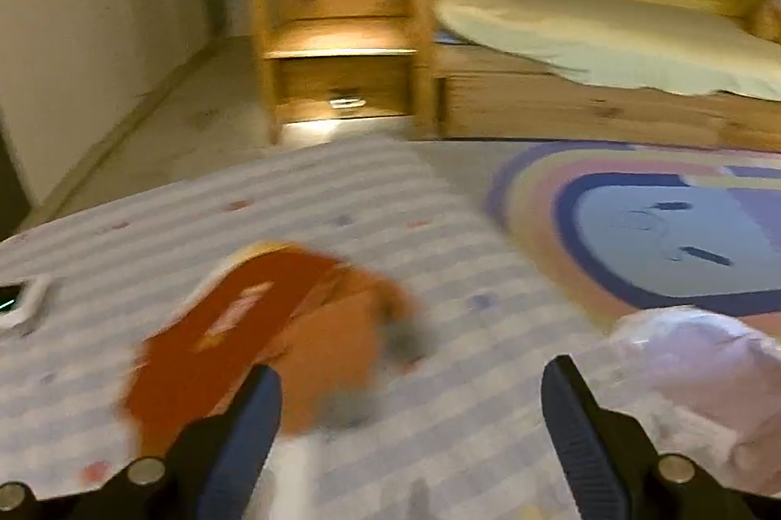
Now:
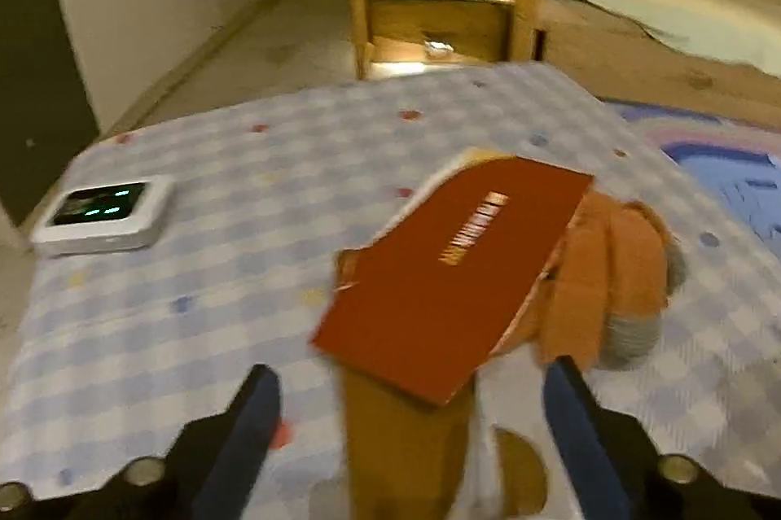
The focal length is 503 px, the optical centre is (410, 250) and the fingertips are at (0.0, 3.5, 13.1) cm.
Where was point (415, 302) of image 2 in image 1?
[178, 378]
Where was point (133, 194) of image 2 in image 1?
[20, 291]
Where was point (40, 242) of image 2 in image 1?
out of view
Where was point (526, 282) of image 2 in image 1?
[252, 362]
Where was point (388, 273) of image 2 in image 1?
[170, 355]
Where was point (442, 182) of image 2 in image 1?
[225, 275]
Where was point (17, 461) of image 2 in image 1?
out of view
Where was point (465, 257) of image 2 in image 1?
[221, 341]
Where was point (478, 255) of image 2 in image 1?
[229, 339]
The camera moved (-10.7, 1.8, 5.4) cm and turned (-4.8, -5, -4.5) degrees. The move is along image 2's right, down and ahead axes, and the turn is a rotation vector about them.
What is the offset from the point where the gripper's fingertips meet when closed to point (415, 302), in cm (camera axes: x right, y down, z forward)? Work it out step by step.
Same point in image 1: (178, 378)
Lens distortion: too large to triangulate
Depth ≈ 19.6 cm
Right of the camera = (x - centre x) × depth / focal length = (415 - 410) × 19.6 / 503 = 0.2 cm
Down from the camera = (y - centre y) × depth / focal length = (302 - 250) × 19.6 / 503 = 2.0 cm
From the fingertips = (right, down, depth) - fingertips = (0.2, 2.0, 19.6) - (0.0, 3.5, 13.1) = (0.2, -1.5, 6.5) cm
Between the fingers? no
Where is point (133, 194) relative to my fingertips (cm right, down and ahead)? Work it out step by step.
Same point in image 1: (20, 291)
Lens distortion: too large to triangulate
Depth ≈ 27.2 cm
Right of the camera ≈ -16.9 cm
Down from the camera ≈ -3.4 cm
From the fingertips = (right, down, depth) - fingertips = (-16.9, -3.4, 27.2) - (0.0, 3.5, 13.1) = (-16.9, -6.9, 14.1) cm
Between the fingers? no
